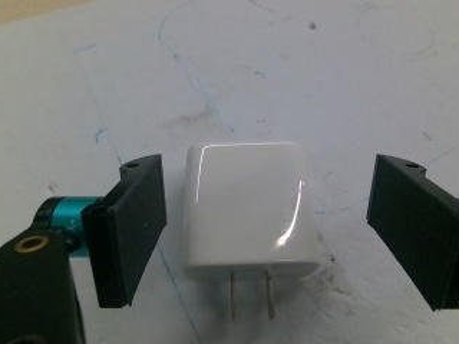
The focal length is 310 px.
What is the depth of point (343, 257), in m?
0.13
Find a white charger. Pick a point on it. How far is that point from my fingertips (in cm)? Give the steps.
Where the fingertips would meet: at (267, 177), depth ≈ 11.2 cm
White charger: at (248, 222), depth ≈ 11.4 cm
Forward = object depth − fingertip depth = 11.4 − 11.2 = 0.2 cm
Right of the fingertips ≈ -0.7 cm
Down from the fingertips ≈ 1.7 cm
Total distance = √(forward² + right² + down²) = √(0.2² + (-0.7)² + 1.7²) = 1.8 cm
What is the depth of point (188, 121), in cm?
16.3
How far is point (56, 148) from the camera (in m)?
0.15
